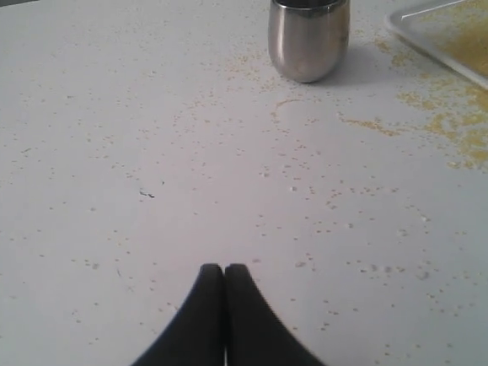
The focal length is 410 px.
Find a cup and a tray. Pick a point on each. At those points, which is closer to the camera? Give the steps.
Cup: at (308, 29), depth ≈ 35.7 cm
Tray: at (447, 29), depth ≈ 43.1 cm
Depths: 35.7 < 43.1
Closer: cup
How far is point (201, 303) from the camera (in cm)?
9.2
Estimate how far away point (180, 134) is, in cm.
37.3
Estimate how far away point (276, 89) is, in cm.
40.3
